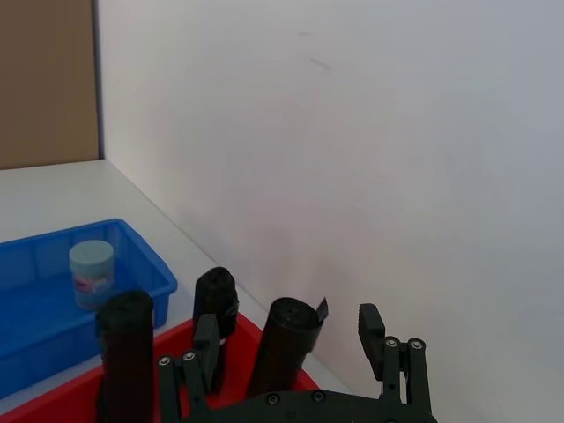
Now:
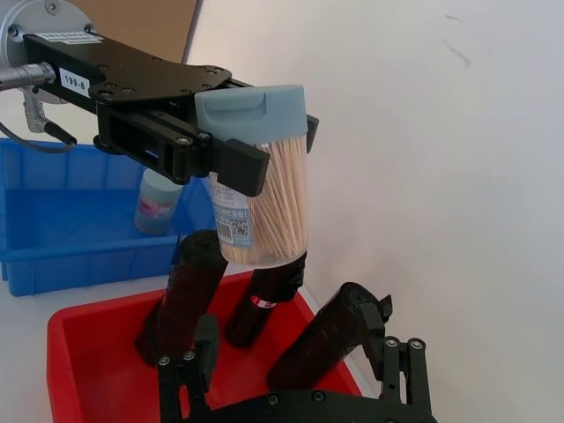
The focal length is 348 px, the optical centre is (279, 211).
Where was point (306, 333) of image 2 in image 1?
[257, 359]
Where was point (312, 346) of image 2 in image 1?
[265, 370]
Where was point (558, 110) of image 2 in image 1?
[405, 92]
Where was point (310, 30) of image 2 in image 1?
[197, 74]
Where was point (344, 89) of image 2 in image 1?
[240, 119]
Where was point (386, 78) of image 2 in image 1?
[270, 101]
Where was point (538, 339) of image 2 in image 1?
[461, 296]
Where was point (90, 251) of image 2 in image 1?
[22, 348]
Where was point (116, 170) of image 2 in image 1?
[45, 257]
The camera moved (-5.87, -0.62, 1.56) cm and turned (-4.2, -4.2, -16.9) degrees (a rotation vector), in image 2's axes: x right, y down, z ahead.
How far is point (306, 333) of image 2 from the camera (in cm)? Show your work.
Same point in image 1: (257, 359)
Lens distortion: small
Without the rotation = (257, 359) rotated by (4.2, 4.2, 16.9) degrees = (245, 321)
Disparity in x = 245 − 306 = -61 px
Pixels from centre = 245 − 279 = -34 px
Depth = (focal length × move right − pixels from centre × move ahead) / disparity = (348 × (-5.87) − (-34) × 1.56) / (-61) = (-2042.76 − (-53.04)) / (-61) = -1989.72 / (-61) = 32.6 cm
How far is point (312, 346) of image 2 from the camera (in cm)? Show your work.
Same point in image 1: (265, 370)
Lens distortion: small
Without the rotation = (265, 370) rotated by (4.2, 4.2, 16.9) degrees = (250, 333)
Disparity in x = 250 − 312 = -62 px
Pixels from centre = 250 − 279 = -29 px
Depth = (focal length × move right − pixels from centre × move ahead) / disparity = (348 × (-5.87) − (-29) × 1.56) / (-62) = (-2042.76 − (-45.24)) / (-62) = -1997.52 / (-62) = 32.2 cm
